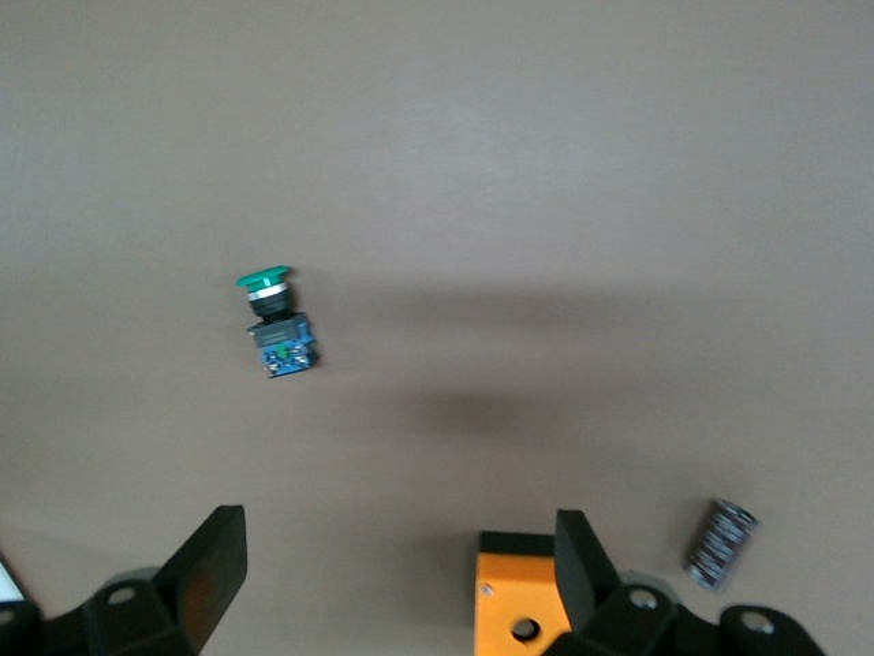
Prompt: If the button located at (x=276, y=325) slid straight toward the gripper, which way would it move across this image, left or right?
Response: Right

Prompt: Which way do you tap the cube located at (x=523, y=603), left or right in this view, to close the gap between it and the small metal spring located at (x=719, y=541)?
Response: Right

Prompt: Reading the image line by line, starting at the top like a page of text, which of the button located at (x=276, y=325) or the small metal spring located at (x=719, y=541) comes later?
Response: The small metal spring

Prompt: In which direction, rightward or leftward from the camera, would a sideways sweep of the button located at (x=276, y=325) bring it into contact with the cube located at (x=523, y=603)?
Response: Rightward

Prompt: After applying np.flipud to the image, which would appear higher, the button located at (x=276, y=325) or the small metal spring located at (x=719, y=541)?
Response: The small metal spring

